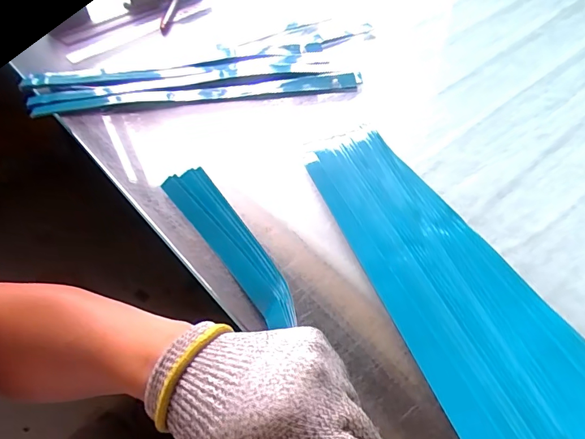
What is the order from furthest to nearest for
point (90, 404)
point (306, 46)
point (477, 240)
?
1. point (306, 46)
2. point (90, 404)
3. point (477, 240)

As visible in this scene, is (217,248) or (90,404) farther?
(90,404)

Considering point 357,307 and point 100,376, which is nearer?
point 100,376

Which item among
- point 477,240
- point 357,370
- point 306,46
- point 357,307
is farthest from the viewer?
point 306,46

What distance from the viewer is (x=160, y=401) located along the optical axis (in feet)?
0.75

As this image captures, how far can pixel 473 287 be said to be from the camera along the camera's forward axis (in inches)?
13.76

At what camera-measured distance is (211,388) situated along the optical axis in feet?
0.71

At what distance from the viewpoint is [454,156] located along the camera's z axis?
456 mm

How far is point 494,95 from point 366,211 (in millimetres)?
241

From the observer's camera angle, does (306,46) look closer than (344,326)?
No

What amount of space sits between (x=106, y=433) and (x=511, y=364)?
1.505 ft

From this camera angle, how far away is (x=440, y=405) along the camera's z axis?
0.964 feet

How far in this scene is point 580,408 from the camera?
28.6 cm

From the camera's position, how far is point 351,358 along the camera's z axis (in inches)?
12.56

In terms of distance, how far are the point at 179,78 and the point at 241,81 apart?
85mm

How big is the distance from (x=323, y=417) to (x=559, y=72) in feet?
1.81

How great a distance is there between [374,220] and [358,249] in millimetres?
35

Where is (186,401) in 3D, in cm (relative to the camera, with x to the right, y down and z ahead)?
(-5.3, 9.0, 21.9)

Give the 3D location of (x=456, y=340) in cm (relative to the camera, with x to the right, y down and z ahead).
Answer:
(11.9, 8.8, 32.0)

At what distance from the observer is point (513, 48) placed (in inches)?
23.08

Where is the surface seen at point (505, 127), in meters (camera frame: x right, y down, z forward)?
(0.232, -0.100, 0.480)

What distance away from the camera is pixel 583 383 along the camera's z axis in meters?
0.30

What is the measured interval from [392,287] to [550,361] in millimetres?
118
